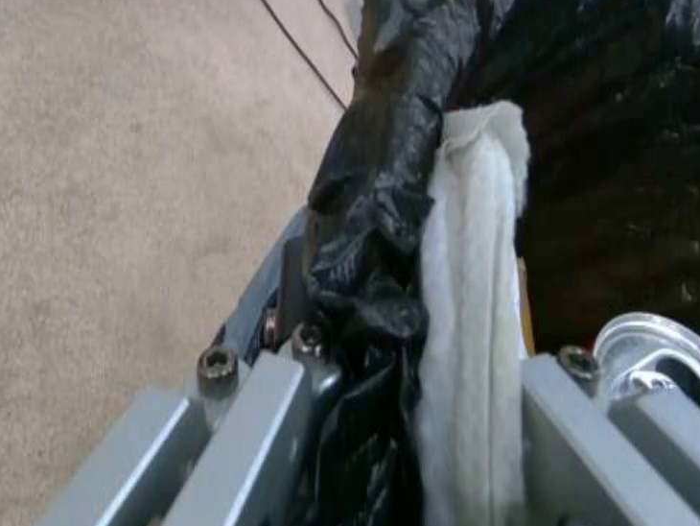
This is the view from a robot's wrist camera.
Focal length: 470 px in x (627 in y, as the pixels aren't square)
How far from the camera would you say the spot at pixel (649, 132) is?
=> approx. 7.6 in
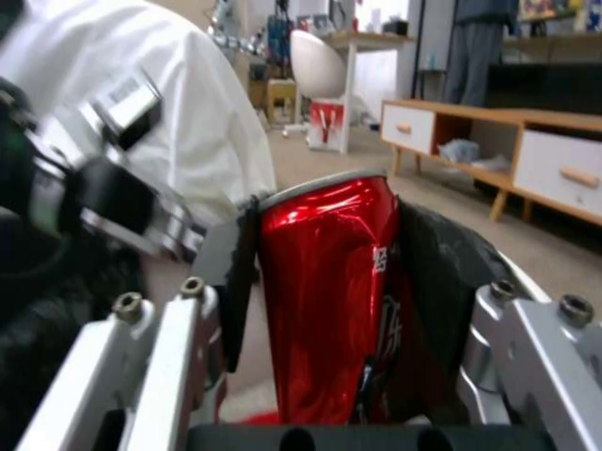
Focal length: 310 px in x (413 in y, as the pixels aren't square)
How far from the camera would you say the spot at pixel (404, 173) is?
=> approx. 85.5 in
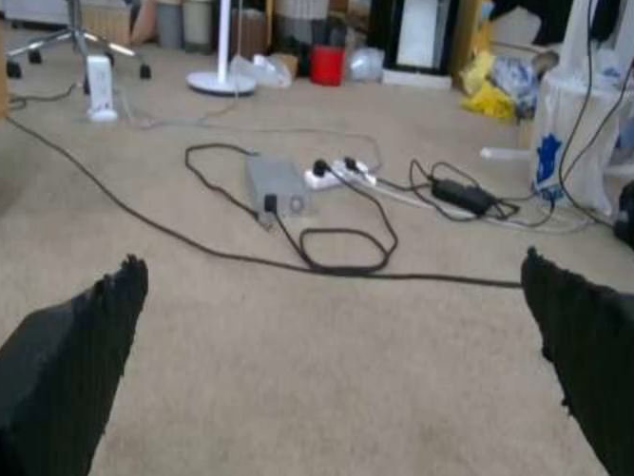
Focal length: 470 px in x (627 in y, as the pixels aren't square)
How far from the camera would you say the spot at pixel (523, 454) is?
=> approx. 23.4 in
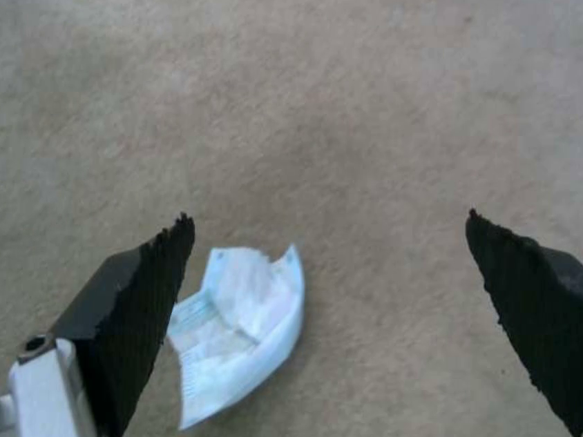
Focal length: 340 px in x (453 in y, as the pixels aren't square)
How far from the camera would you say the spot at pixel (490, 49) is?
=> approx. 19.9 in
